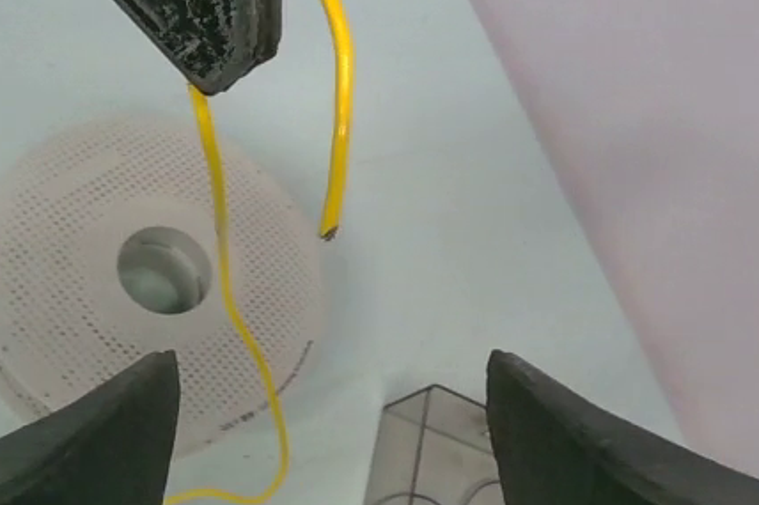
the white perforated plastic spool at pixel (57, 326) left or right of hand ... Left.
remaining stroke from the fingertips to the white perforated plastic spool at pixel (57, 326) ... 5.0 inches.
